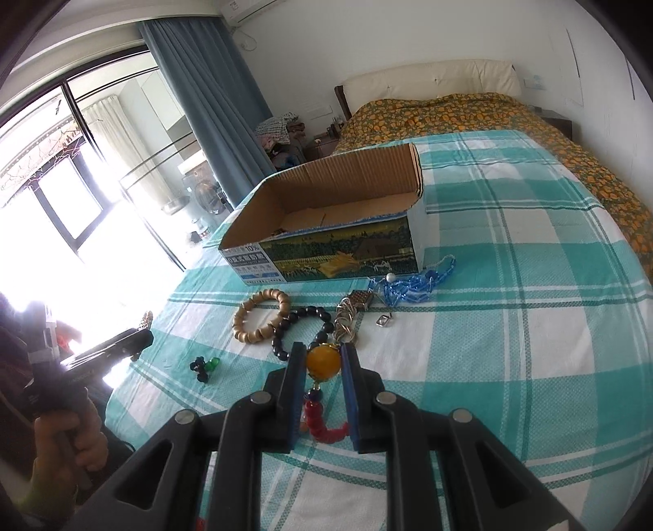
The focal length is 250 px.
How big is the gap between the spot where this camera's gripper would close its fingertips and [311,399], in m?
0.027

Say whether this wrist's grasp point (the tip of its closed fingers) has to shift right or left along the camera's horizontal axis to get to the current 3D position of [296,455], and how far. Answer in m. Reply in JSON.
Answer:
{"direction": "left", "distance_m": 0.023}

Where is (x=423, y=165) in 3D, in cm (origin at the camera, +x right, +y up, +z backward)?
(21.2, 24.5, -45.6)

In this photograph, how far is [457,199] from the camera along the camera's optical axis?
33.6 cm

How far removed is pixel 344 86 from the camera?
178.2 cm

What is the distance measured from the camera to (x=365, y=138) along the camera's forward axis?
5.420 ft

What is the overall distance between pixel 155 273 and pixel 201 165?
1277 millimetres

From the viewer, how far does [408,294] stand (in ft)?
0.848

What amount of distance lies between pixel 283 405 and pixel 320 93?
2667mm

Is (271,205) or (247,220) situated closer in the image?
(247,220)

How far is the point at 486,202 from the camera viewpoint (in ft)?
1.003

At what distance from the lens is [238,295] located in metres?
0.387

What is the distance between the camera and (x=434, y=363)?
0.197 meters

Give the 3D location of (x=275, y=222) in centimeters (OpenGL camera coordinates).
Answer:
(-9.1, 11.6, -47.4)

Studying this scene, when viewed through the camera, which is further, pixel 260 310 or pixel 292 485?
pixel 260 310

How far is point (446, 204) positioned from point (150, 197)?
323.7cm

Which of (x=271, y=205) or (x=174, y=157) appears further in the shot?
(x=174, y=157)

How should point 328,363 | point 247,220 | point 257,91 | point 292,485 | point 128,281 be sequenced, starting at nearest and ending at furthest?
point 328,363 < point 292,485 < point 247,220 < point 257,91 < point 128,281

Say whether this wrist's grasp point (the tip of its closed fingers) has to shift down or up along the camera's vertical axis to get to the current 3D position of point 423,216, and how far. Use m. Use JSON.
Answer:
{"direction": "up", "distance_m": 0.107}

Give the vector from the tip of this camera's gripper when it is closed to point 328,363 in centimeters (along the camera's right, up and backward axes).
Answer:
(0.2, -0.1, 1.6)

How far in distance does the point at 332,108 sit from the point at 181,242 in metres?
2.387

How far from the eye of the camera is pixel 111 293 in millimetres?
2122

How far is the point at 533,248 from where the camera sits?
22.1 cm

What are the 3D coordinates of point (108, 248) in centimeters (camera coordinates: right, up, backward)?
(-246.4, 39.2, -209.4)

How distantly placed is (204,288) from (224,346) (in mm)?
180

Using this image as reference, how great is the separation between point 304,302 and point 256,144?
1.912 m

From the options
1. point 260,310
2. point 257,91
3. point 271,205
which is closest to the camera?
point 260,310
